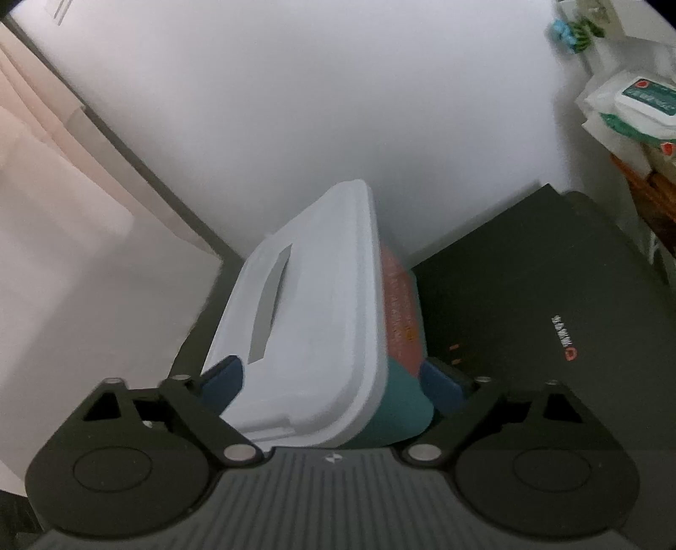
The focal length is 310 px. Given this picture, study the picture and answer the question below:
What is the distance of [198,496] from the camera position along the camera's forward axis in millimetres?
41

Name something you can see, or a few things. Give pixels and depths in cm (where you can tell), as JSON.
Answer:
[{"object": "dark desk mat", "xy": [549, 296], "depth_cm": 25.0}, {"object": "white flip lid", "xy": [312, 321]}]

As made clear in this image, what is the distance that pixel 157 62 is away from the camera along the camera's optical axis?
30.4 centimetres

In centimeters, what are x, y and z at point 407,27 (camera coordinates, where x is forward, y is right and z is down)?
(26.0, 8.5, -29.3)

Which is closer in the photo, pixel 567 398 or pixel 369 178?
pixel 567 398

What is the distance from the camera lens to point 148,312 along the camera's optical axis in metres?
0.325

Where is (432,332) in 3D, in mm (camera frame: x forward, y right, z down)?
(341, 112, 53)

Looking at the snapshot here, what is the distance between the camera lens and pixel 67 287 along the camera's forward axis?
26.2 centimetres

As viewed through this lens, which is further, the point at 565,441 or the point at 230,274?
the point at 230,274

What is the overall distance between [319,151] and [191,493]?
1.326 ft

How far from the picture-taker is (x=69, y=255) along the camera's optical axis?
0.909ft

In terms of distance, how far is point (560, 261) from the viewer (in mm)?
261

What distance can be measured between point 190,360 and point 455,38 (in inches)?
19.13

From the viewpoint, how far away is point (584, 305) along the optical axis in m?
0.215

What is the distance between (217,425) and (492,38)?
16.70 inches

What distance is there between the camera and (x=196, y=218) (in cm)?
47.6

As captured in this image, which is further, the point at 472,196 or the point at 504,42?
the point at 472,196

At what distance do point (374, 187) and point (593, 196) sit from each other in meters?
0.340
